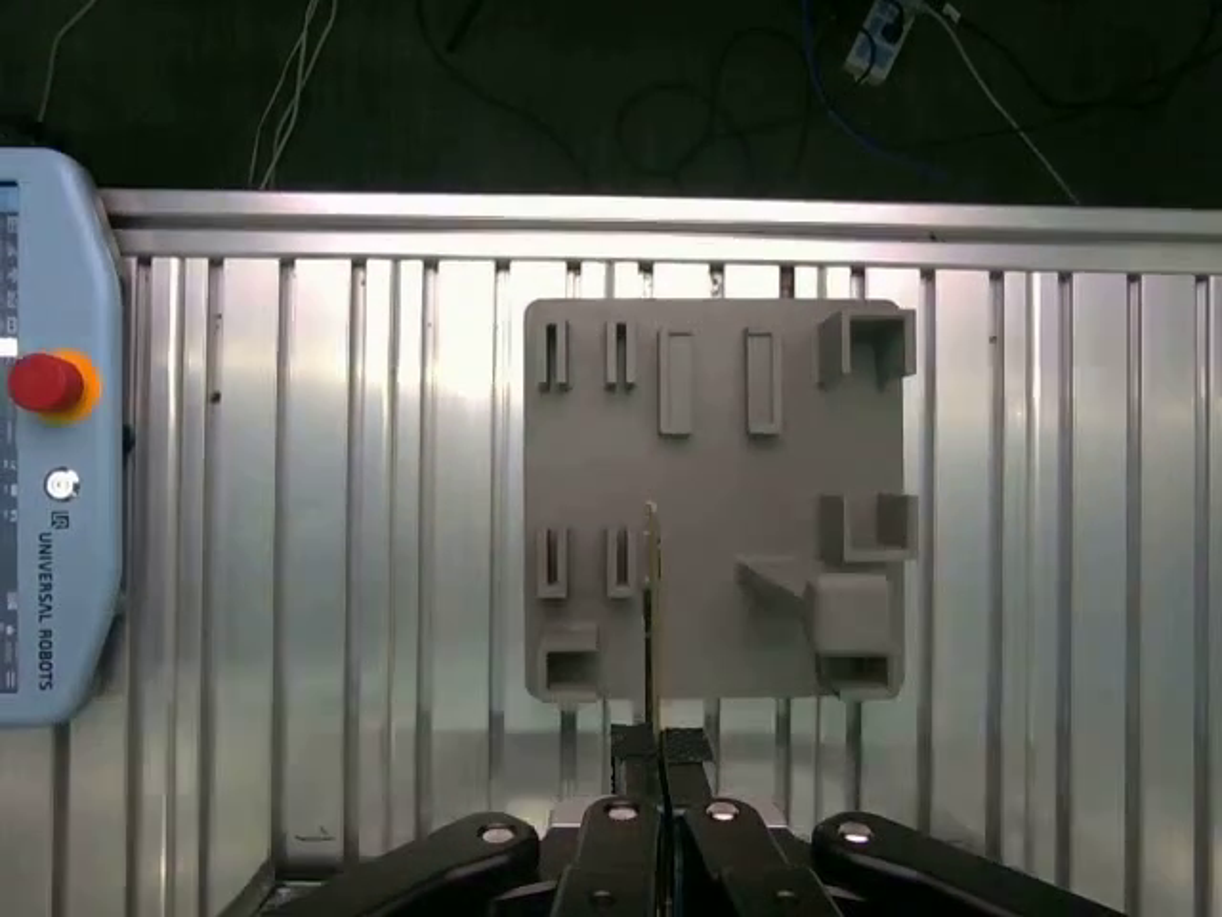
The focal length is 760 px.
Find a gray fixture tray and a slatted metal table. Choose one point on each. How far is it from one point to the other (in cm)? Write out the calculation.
Gray fixture tray: at (716, 469), depth ≈ 41.2 cm
Slatted metal table: at (1070, 575), depth ≈ 42.3 cm
Difference in the image plane ≈ 21.0 cm
Depth difference = 42.3 − 41.2 = 1.1 cm
Straight-line distance = √(difference in the image plane² + depth difference²) = √(21.0² + 1.1²) = 21.0 cm
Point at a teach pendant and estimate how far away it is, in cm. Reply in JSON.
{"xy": [58, 497], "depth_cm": 37.9}
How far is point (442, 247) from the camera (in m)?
0.420
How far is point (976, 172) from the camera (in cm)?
127.1
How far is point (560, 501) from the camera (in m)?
0.411
